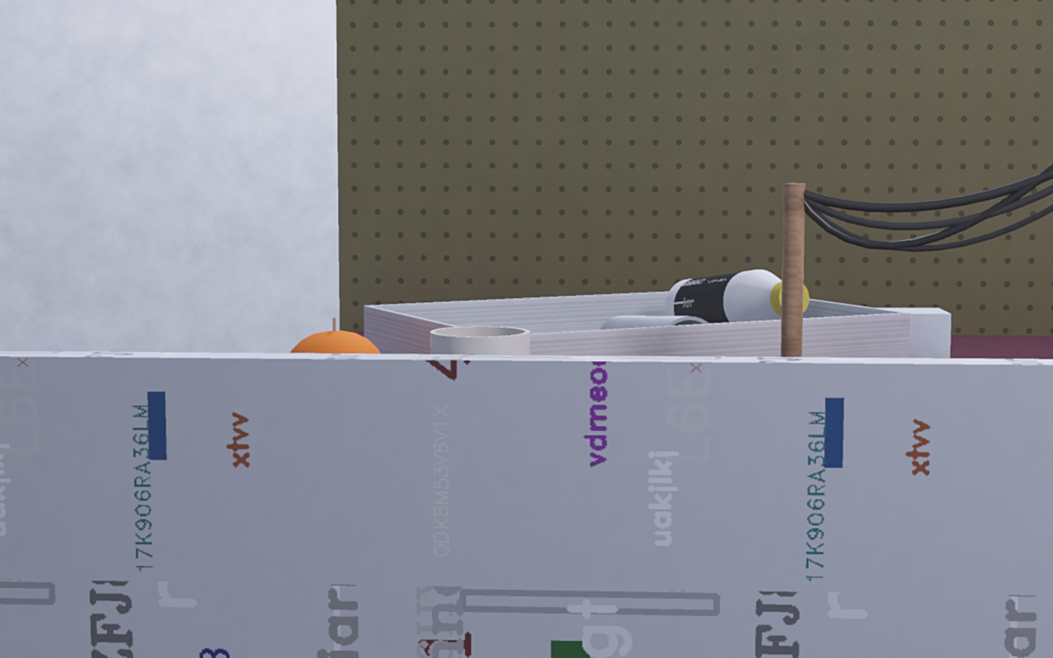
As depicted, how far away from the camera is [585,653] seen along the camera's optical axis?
816mm

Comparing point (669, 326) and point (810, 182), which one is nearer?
point (669, 326)

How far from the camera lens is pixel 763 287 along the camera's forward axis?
145.6cm

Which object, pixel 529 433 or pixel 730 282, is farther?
pixel 730 282

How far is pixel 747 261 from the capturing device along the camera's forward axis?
1.961m

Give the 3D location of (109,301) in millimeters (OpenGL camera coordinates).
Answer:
(-845, 56, -3556)

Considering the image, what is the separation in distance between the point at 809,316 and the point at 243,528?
0.849m

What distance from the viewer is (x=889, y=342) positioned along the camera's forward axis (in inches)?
56.82

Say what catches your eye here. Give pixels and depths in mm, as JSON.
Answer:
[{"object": "bottle", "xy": [730, 298], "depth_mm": 1475}]

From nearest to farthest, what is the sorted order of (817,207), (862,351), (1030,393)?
1. (1030,393)
2. (817,207)
3. (862,351)

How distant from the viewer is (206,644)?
0.826 metres

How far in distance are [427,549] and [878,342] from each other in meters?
0.712

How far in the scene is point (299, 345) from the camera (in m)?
1.320

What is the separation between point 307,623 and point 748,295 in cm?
72.0

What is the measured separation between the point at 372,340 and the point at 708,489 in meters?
0.728

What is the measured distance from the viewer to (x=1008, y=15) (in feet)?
6.283

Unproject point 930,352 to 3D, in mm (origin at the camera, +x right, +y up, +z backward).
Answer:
(365, -21, -1588)

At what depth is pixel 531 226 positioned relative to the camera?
1.972 meters
